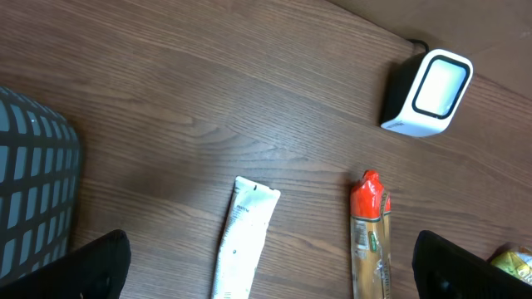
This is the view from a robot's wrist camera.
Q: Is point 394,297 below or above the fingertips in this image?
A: below
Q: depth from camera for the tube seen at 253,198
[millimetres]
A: about 392 mm
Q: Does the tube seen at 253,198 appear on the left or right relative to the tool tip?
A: left
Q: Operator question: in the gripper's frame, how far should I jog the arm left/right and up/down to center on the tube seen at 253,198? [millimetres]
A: 20 mm to the left, then 163 mm down
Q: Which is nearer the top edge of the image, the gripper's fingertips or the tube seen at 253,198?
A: the tube seen at 253,198
